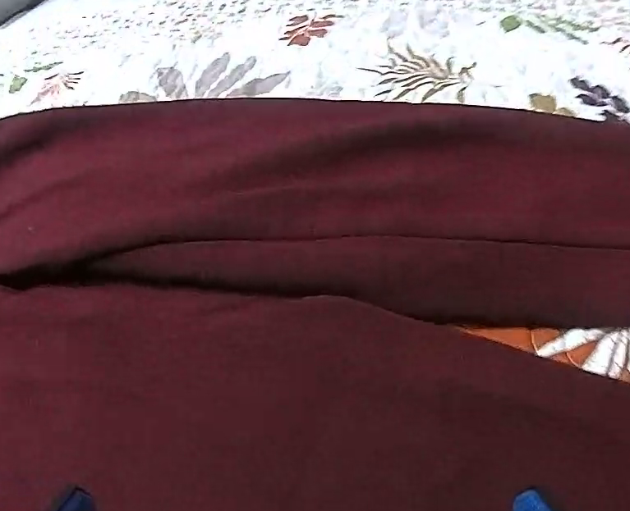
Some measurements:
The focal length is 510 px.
(1) ok so the white quilted floral bedspread at (466, 28) and the spot at (142, 507), which one is further away from the camera in this shot
Solution: The white quilted floral bedspread at (466, 28)
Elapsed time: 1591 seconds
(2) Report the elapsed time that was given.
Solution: The elapsed time is 1591 seconds.
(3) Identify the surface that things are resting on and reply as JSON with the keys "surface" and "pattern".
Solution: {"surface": "white fabric cover", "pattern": "multicoloured leaves and flowers"}
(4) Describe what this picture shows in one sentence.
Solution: A dark maroon garment or piece of fabric lies spread over a white cloth printed with leaves and flowers, with two blue gripper tips at the bottom edge.
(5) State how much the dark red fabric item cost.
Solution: I can't tell its price from a photo.
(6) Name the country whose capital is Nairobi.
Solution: Kenya
